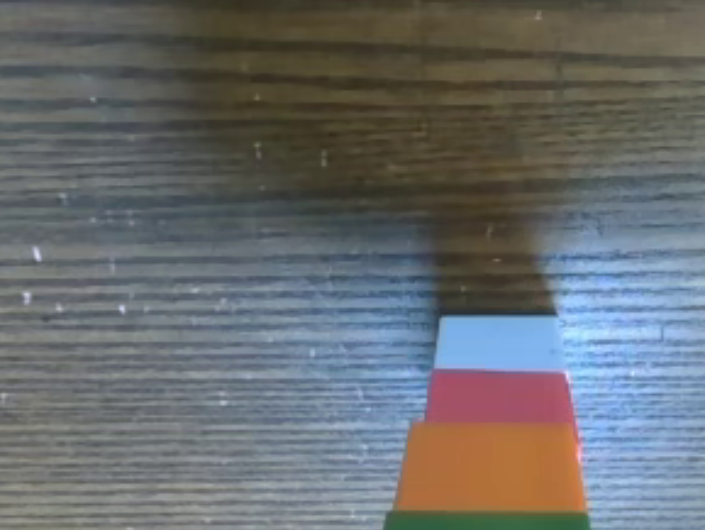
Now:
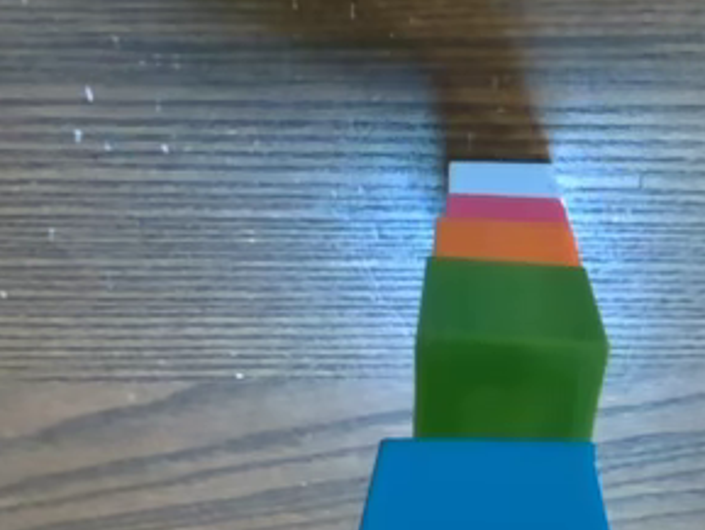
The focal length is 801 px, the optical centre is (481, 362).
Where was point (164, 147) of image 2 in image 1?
[122, 308]
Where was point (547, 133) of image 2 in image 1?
[552, 282]
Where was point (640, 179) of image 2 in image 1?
[661, 330]
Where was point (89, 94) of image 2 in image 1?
[36, 254]
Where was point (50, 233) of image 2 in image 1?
[1, 398]
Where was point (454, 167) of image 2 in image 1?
[446, 322]
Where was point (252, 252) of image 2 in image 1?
[223, 415]
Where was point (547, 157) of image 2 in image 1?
[552, 309]
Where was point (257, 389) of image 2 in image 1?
out of view
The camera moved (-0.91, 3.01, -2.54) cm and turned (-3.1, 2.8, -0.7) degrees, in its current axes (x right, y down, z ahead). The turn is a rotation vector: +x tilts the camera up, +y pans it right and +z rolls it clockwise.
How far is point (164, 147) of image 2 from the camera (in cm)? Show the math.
In image 1: (122, 308)
Lens distortion: small
With the camera's turn undone = (122, 308) rotated by (3.1, -2.8, 0.7) degrees = (73, 258)
Parallax in y = 258 − 147 = 111 px
Pixels from centre = 258 − 362 = -104 px
Depth = (focal length × move down − pixels from centre × move ahead) / parallax = (801 × 3.01 − (-104) × (-2.54)) / 111 = (2411.01 − 264.16) / 111 = 2146.85 / 111 = 19.3 cm
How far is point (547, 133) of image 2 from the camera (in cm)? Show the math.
In image 1: (552, 282)
Lens distortion: small
With the camera's turn undone = (552, 282) rotated by (3.1, -2.8, 0.7) degrees = (514, 239)
Parallax in y = 239 − 133 = 106 px
Pixels from centre = 239 − 362 = -123 px
Depth = (focal length × move down − pixels from centre × move ahead) / parallax = (801 × 3.01 − (-123) × (-2.54)) / 106 = (2411.01 − 312.42) / 106 = 2098.59 / 106 = 19.8 cm
